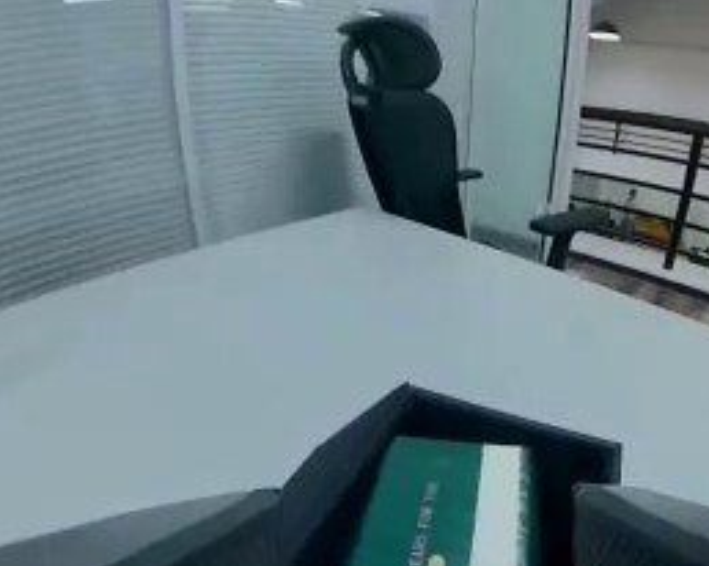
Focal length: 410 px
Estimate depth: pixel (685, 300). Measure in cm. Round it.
184 cm
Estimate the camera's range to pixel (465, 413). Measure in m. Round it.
0.21 m
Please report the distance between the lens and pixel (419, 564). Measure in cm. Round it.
14 cm
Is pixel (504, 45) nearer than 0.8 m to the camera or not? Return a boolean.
False
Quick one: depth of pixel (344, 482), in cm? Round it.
17 cm
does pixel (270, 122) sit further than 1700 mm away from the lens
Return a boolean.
False
